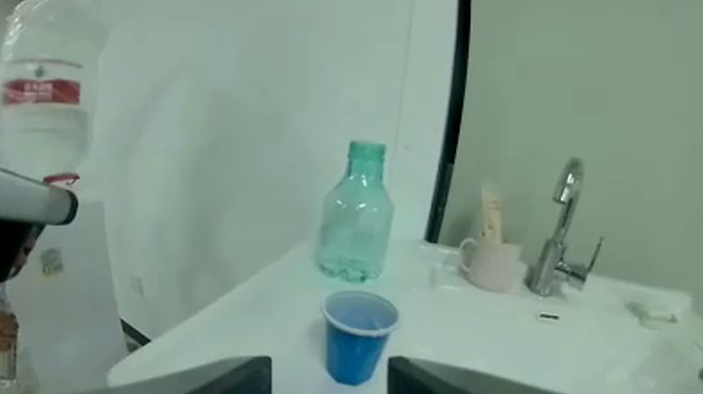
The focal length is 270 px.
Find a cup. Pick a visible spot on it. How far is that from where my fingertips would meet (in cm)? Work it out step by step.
Where the fingertips would meet: at (305, 350), depth ≈ 10.7 cm
Cup: at (361, 336), depth ≈ 22.4 cm
Ahead = object depth − fingertip depth = 22.4 − 10.7 = 11.7 cm
Right of the fingertips ≈ 4.1 cm
Down from the fingertips ≈ 4.6 cm
Straight-line distance = √(ahead² + right² + down²) = √(11.7² + 4.1² + 4.6²) = 13.2 cm
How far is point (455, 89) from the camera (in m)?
0.528
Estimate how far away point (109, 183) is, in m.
1.012
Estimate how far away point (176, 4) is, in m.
0.697
